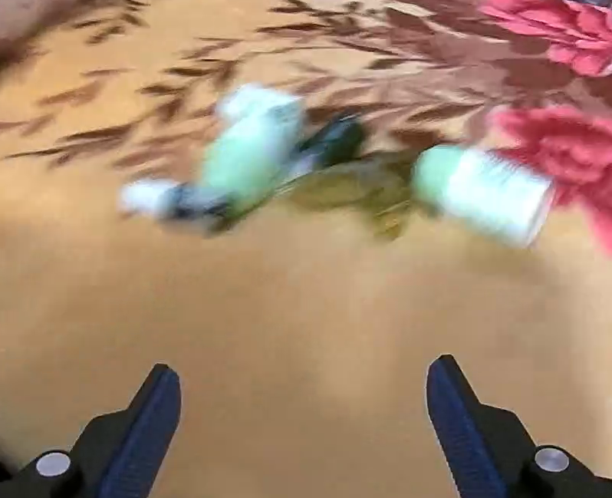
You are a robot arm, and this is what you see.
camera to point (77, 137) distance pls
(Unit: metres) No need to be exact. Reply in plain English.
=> Measured from the camera, point (77, 137) is 0.36 m away.
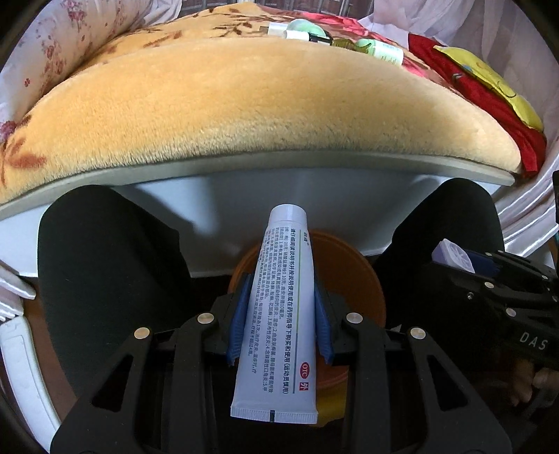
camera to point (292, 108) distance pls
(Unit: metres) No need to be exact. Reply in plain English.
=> Measured from the camera, point (292, 108) is 0.12 m away.
